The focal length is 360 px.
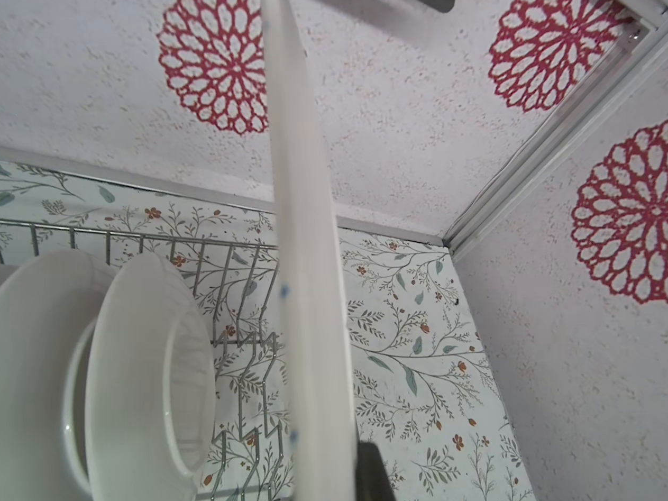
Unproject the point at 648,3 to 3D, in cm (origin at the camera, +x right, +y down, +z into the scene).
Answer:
(35.6, -26.1, 39.7)

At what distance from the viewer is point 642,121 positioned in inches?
17.52

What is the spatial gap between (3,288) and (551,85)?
24.31 inches

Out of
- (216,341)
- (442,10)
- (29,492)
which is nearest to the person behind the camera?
(29,492)

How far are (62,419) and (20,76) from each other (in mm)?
406

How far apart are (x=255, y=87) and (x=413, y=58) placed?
20.2cm

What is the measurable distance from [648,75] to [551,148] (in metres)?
0.131

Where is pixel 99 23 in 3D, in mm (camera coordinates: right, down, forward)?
(-246, -223, 387)

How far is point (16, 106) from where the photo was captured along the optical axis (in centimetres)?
43.8

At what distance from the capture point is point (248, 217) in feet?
1.731

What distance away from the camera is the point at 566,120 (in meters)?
0.513

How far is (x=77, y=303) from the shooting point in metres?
0.220

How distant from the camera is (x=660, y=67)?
0.435 m

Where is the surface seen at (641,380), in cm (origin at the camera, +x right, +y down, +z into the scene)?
(36.7, 14.5, 40.6)

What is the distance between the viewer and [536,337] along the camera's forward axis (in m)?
0.538

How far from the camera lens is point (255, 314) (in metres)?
0.443

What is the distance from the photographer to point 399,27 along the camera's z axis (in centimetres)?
42.0

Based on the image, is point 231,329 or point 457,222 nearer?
point 231,329

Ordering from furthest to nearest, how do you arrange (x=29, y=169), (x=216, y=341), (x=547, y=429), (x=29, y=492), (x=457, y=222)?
(x=457, y=222) → (x=547, y=429) → (x=29, y=169) → (x=216, y=341) → (x=29, y=492)

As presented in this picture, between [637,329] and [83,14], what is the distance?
2.312ft

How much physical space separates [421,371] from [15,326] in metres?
0.434

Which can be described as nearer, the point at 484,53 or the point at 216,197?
the point at 484,53
